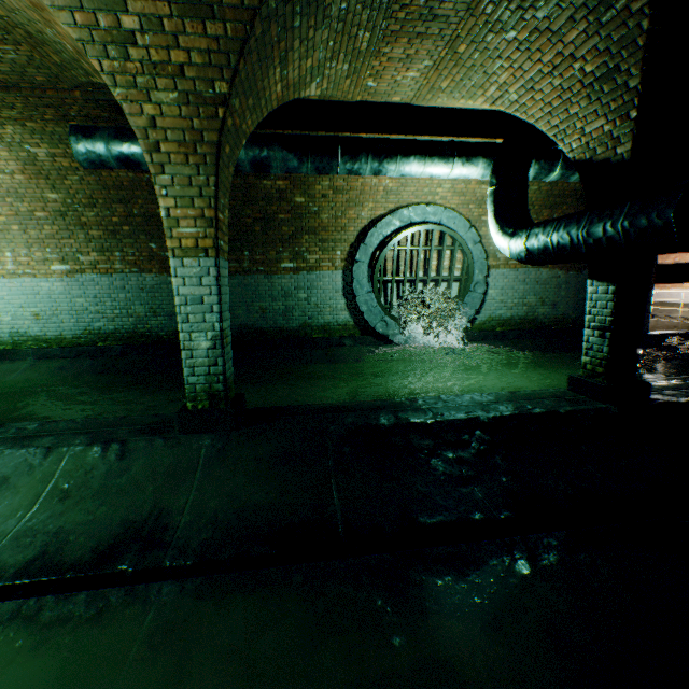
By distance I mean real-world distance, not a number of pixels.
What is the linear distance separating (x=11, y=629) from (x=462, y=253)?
907 cm

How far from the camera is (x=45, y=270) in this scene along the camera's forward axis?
25.1 feet

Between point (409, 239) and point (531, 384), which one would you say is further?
point (409, 239)

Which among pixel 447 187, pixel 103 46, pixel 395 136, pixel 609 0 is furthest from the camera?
pixel 447 187

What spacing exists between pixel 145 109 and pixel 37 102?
12.7 ft

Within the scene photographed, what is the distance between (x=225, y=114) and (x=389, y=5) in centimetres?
219

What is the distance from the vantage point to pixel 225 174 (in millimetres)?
3523

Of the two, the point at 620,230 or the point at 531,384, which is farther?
the point at 531,384

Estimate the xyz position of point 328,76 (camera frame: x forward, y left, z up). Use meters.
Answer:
(4.49, 0.20, 3.49)

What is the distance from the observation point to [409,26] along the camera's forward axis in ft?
12.8

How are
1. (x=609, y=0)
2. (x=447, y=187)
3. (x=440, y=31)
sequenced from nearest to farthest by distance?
(x=609, y=0)
(x=440, y=31)
(x=447, y=187)

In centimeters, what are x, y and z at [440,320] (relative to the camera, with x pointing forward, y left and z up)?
(895, -250, 63)

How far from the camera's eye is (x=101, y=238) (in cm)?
763

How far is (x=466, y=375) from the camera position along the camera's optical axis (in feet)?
24.9

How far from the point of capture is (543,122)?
14.8ft

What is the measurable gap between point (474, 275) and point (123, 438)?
8117mm

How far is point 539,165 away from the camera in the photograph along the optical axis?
6176 millimetres

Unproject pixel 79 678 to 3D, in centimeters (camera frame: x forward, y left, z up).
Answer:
(178, 137, -173)

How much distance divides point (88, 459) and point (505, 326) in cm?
935

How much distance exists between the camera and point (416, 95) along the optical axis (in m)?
5.29

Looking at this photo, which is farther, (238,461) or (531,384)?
(531,384)

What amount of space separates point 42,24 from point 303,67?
2.60m

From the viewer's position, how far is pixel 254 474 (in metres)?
3.22
